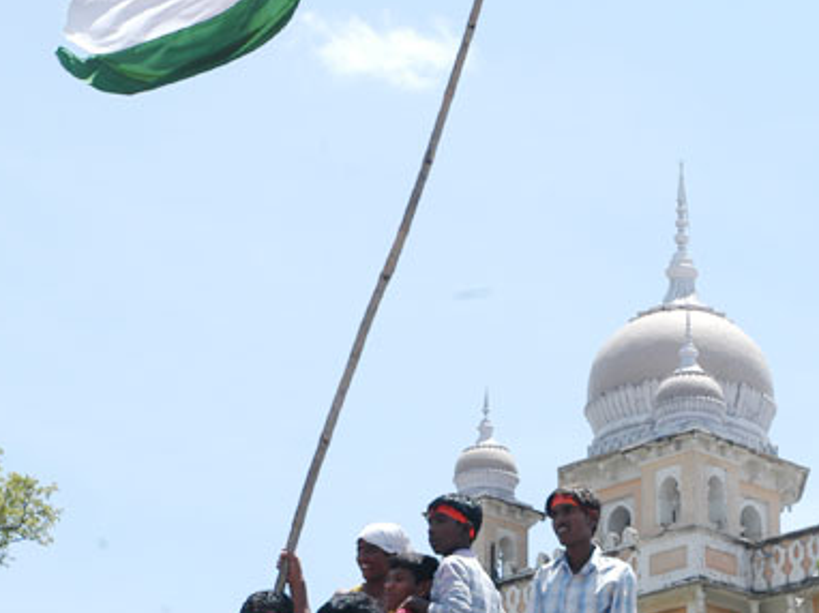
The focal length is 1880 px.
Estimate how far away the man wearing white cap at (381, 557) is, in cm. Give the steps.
Edges: (393, 523), (359, 592)
Real size ≈ 28.7 cm
Size in the image = √((393 − 359)² + (592 − 523)²) = 77 px
Distance from the camera = focal length × real size ÷ size in the image = 1880 × 28.7 ÷ 77 = 700.7 cm
